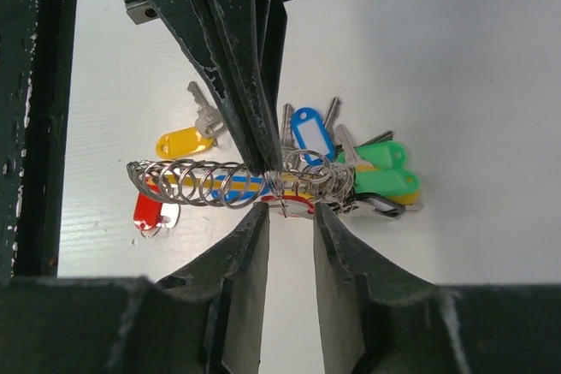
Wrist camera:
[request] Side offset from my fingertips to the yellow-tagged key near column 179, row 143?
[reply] 8.9 cm to the left
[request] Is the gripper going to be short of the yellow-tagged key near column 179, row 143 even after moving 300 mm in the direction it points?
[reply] Nope
